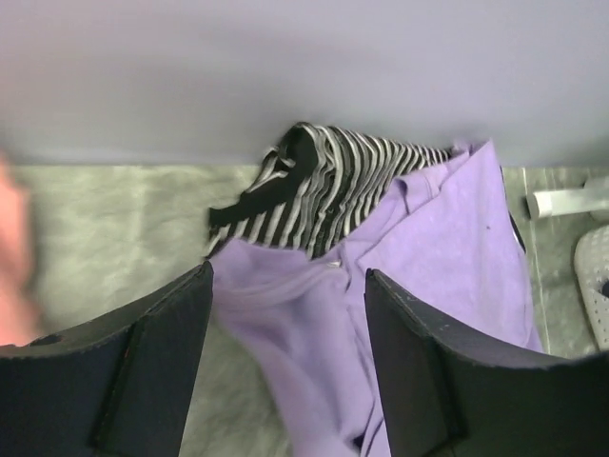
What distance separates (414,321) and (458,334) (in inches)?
0.44

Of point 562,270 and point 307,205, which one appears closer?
point 307,205

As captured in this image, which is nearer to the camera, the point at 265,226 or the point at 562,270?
the point at 265,226

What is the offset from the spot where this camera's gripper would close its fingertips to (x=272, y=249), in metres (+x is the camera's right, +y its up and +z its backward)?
(-0.013, 0.006, -0.077)

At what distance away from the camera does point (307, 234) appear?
236mm

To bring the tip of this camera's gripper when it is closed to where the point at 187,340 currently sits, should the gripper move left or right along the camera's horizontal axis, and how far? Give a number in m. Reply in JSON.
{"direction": "left", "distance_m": 0.031}

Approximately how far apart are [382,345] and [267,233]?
119 millimetres

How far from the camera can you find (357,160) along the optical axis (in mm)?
241

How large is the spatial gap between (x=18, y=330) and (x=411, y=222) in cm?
24.6

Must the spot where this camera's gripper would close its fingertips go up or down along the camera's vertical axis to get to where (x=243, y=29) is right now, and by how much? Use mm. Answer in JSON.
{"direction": "up", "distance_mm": 99}

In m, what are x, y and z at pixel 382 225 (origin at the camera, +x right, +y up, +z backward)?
(0.060, 0.004, -0.282)

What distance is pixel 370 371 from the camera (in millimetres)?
218

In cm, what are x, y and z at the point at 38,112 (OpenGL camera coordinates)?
(-12.7, 5.7, -17.7)

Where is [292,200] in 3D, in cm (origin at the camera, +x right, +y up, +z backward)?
(-0.6, 1.7, -21.4)

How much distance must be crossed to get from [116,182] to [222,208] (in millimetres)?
67

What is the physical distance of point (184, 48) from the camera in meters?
0.154

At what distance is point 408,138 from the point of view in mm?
294

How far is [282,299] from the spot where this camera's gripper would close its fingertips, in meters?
0.059

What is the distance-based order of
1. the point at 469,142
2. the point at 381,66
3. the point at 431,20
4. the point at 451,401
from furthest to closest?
the point at 469,142 > the point at 381,66 > the point at 431,20 > the point at 451,401

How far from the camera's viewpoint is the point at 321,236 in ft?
0.820

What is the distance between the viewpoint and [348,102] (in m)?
0.224

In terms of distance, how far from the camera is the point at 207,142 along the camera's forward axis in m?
0.237

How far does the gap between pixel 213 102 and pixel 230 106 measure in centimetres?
1.0

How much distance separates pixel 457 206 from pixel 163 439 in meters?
0.268

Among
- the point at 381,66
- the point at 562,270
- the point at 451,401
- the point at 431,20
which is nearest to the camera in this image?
the point at 451,401

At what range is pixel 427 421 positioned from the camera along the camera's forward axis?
0.076 m

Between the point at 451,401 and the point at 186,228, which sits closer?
the point at 451,401
